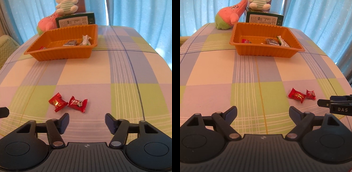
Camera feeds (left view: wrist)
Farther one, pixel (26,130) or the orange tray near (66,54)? The orange tray near (66,54)
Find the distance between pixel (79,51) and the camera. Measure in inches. 11.9 inches
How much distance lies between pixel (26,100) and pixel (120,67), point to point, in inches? 11.7 inches
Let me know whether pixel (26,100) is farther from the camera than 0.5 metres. No
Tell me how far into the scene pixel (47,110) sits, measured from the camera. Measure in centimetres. 21.6 centimetres
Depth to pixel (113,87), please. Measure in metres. 0.241 metres
